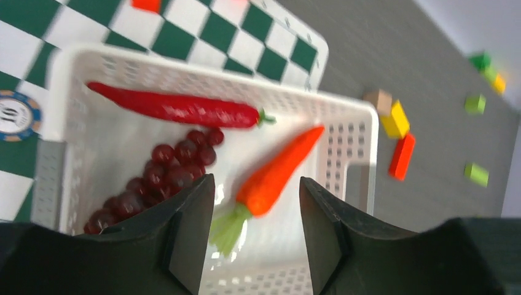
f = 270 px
- If you slide a sheet of paper down over the printed photo from its top edge, which of the carrot or the chili at (x=178, y=110) gets hidden first?
- the chili
- If you sort the carrot and the chili at (x=178, y=110) by x ascending, which is at index 0, the chili at (x=178, y=110) or the carrot?
- the chili
- Would turning the camera right swing it toward or away from the chili at (x=178, y=110)?
- away from
- Which side of the frame should the arm head for if it wants to touch the basket at (x=344, y=110): left or right?
- right
- Reading the image line by line, starting at the top like a page of text, which of the chili at (x=178, y=110) or the carrot comes later?
- the carrot
